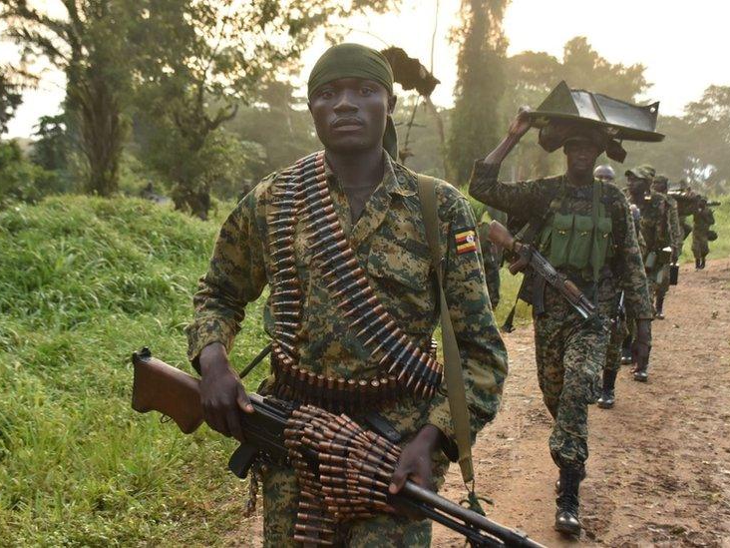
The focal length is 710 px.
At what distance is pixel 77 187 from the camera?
77.6 ft

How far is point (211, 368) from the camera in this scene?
2285 mm

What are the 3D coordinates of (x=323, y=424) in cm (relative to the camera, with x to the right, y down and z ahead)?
(-12, 45, 211)

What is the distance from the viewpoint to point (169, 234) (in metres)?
11.6

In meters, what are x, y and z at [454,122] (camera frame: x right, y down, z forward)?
(3.03, -5.17, 24.51)

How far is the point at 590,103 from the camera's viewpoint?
5.07m

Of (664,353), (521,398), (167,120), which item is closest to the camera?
(521,398)

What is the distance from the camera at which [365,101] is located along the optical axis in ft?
7.35

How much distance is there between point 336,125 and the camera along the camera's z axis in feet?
7.36

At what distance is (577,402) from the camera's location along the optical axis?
14.2 ft

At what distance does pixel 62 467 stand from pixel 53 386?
5.26ft

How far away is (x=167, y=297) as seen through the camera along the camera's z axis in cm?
889

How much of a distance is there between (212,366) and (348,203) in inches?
27.3

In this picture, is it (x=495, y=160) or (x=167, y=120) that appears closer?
(x=495, y=160)

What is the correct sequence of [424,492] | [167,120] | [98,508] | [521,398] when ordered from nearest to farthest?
1. [424,492]
2. [98,508]
3. [521,398]
4. [167,120]

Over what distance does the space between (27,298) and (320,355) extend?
6784 mm

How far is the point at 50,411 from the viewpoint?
525cm

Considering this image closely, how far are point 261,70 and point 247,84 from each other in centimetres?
58

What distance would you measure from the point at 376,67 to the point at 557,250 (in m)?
3.08

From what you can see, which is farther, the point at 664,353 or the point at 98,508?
the point at 664,353

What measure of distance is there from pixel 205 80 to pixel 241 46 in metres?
1.41

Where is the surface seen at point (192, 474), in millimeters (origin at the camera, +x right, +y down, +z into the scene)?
(-1179, 1373, 4837)

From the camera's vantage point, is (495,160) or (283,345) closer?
(283,345)
